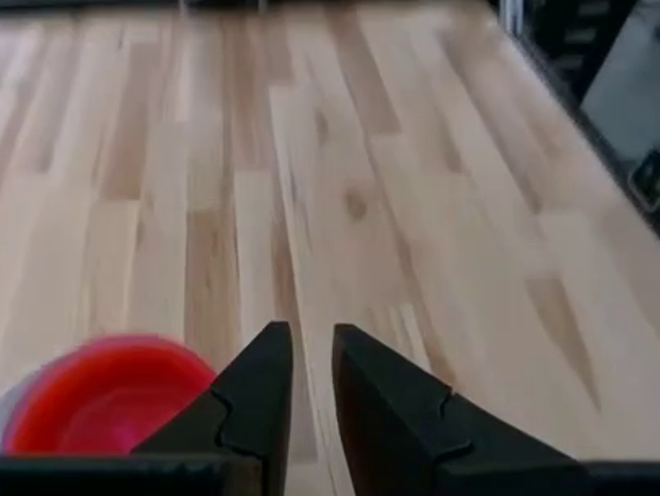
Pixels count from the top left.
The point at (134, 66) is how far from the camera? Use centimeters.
63 centimeters

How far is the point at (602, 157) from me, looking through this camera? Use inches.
22 inches

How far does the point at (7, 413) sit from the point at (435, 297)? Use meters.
0.31 meters

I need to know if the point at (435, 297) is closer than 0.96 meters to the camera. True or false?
True

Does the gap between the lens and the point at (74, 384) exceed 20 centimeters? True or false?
True

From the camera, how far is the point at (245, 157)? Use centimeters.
52 centimeters

